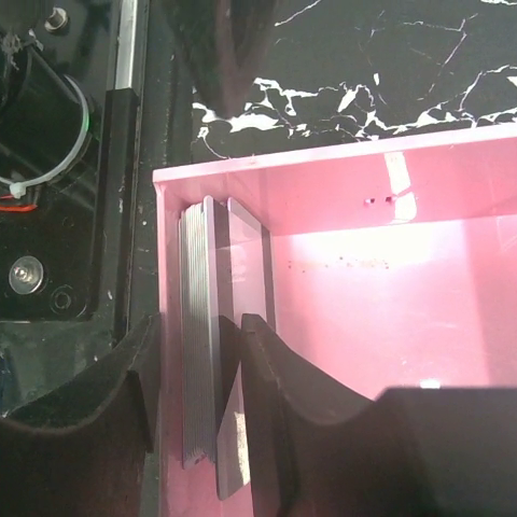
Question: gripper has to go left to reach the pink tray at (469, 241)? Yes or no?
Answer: no

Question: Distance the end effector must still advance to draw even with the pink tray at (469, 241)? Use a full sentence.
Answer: The axial distance from the jaws to the pink tray at (469, 241) is 0.045 meters.

